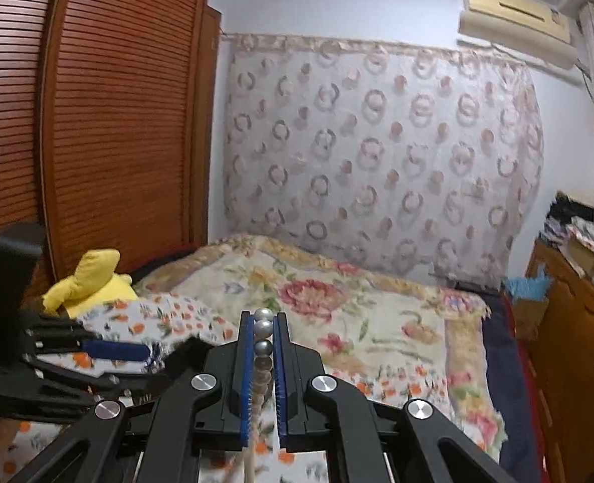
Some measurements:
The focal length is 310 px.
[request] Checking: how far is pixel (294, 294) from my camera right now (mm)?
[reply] 1220
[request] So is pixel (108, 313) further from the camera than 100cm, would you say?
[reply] no
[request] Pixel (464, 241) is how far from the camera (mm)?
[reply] 1885
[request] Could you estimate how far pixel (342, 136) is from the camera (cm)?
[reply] 200.4
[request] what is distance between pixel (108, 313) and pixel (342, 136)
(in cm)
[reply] 186.4
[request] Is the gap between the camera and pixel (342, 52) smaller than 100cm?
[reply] no
